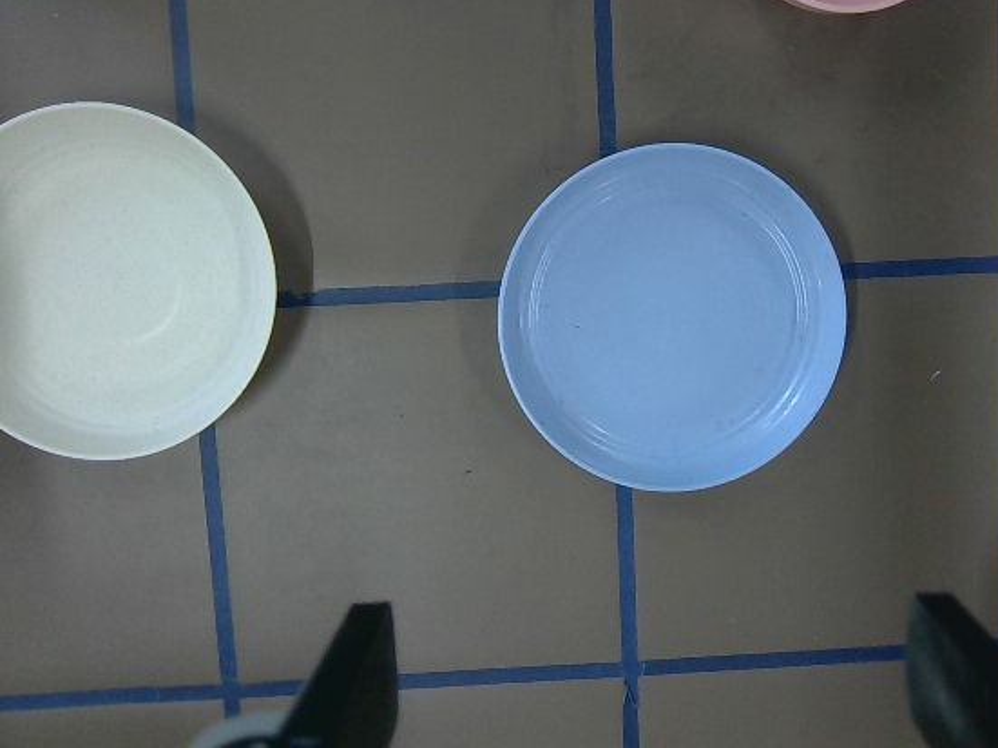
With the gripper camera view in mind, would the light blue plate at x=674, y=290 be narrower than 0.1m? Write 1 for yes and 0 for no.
0
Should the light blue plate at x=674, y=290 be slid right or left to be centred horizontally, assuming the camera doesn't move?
Left.
